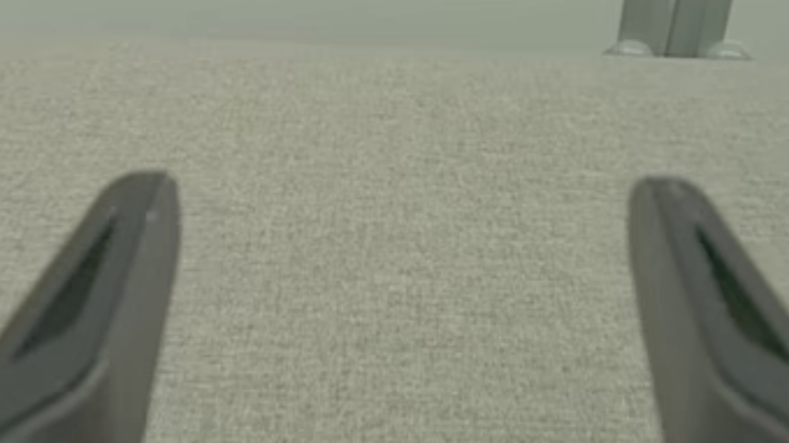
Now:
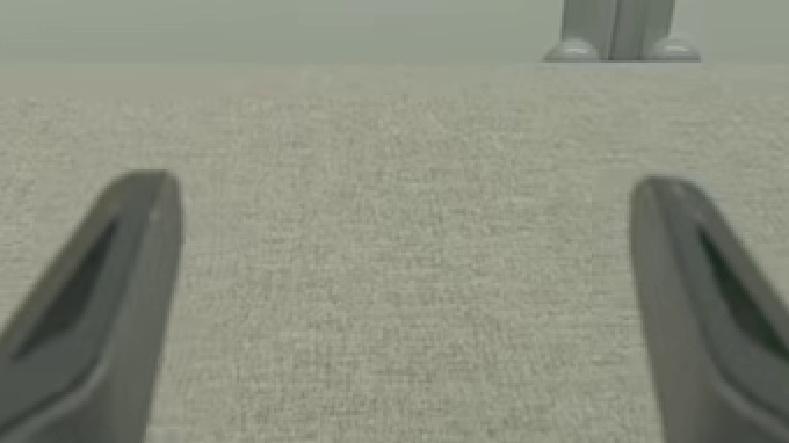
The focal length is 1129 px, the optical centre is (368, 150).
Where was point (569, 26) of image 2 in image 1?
[627, 25]
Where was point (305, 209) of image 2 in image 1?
[393, 173]
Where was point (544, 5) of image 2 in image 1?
[604, 3]
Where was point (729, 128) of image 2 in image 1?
[786, 119]
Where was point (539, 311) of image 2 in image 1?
[608, 272]
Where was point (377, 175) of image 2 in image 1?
[458, 146]
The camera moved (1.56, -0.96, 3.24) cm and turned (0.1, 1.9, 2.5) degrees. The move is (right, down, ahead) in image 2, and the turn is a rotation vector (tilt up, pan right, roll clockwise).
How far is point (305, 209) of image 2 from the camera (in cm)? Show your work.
Same point in image 1: (393, 173)
Lens distortion: small
Corrected for the turn = (393, 173) rotated by (-0.1, -1.9, -2.5) degrees = (357, 175)
Shift in x = 357 - 305 = 52 px
Pixels from centre = 357 - 368 = -11 px
Depth = (focal length * move right - pixels from centre * move ahead) / shift = (1129 * 1.56 - (-11) * 3.24) / 52 = (1761.24 - (-35.64)) / 52 = 1796.88 / 52 = 34.6 cm
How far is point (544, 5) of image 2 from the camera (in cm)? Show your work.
Same point in image 1: (604, 3)
Lens distortion: small
Corrected for the turn = (604, 3) rotated by (-0.1, -1.9, -2.5) degrees = (559, -3)
Shift in x = 559 - 544 = 15 px
Pixels from centre = 559 - 368 = 191 px
Depth = (focal length * move right - pixels from centre * move ahead) / shift = (1129 * 1.56 - 191 * 3.24) / 15 = (1761.24 - 618.84) / 15 = 1142.4 / 15 = 76.2 cm
